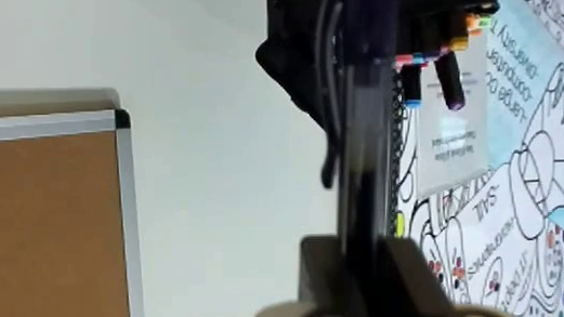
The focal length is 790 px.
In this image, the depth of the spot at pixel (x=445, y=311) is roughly 13.5 centimeters.
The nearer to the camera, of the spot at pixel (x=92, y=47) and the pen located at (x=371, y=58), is the pen located at (x=371, y=58).
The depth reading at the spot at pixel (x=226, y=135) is 87.5 centimeters.
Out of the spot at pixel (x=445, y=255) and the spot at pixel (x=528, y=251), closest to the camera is the spot at pixel (x=445, y=255).
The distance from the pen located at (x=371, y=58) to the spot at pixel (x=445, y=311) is 4.8 centimeters.
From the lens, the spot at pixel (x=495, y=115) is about 137.9 centimeters away.
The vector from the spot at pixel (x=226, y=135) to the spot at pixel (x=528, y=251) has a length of 84.0 centimeters.
